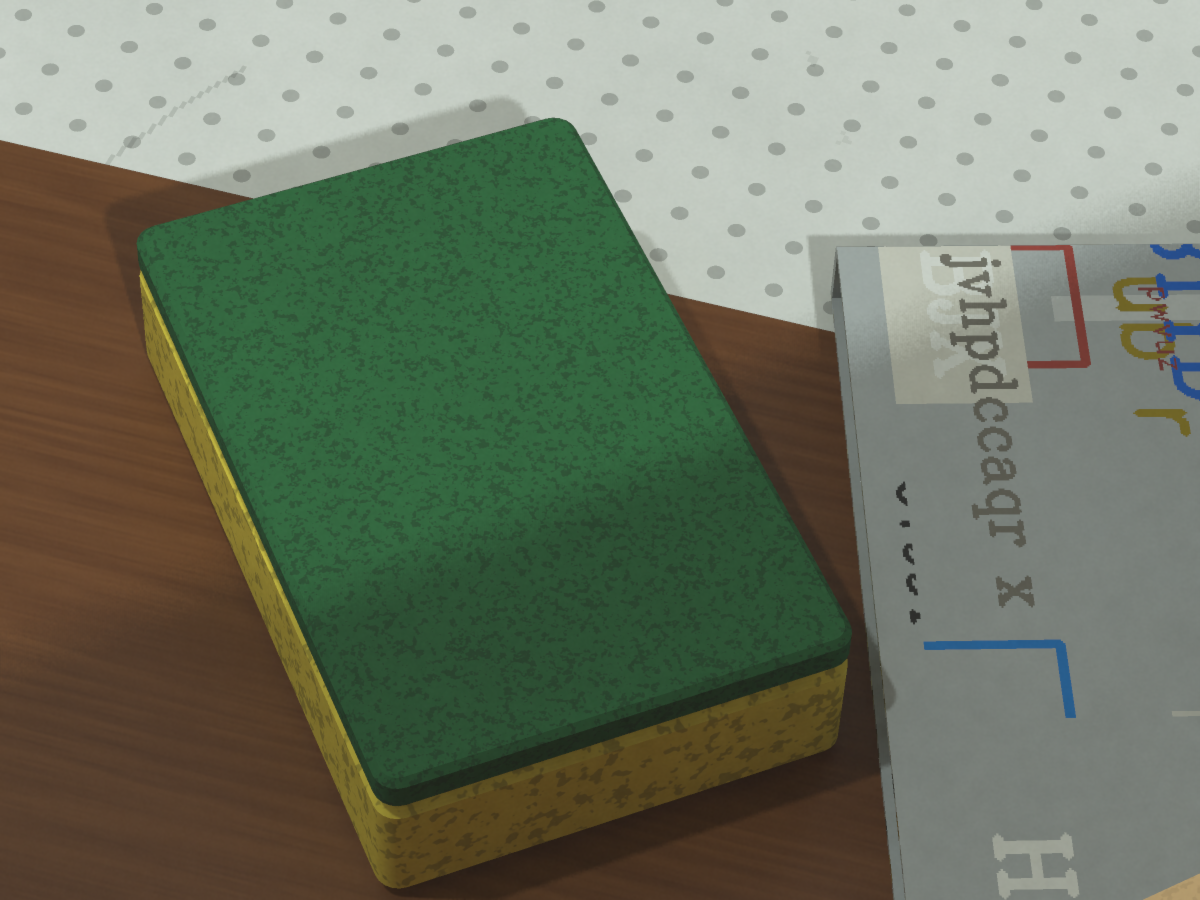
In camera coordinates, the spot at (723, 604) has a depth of 51 centimetres.
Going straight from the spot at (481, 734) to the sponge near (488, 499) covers 4 centimetres.
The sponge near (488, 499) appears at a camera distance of 52 centimetres.
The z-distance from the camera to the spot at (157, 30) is 61 centimetres.
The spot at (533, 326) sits 54 centimetres from the camera.
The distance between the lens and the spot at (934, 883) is 50 centimetres.
